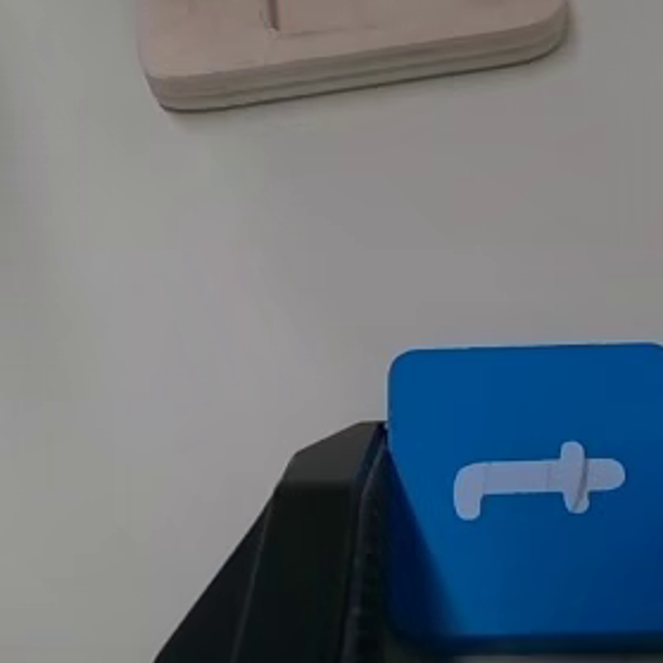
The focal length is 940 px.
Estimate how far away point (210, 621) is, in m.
0.068
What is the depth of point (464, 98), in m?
0.137
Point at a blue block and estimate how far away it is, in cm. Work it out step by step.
Position in the image: (545, 531)
Endpoints: (547, 348), (547, 649)
Size in the image = 649 - 348 = 301 px
Real size ≈ 3.1 cm
Depth = focal length * real size / size in the image = 940 * 3.1 / 301 = 9.7 cm
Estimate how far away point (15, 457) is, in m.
0.113
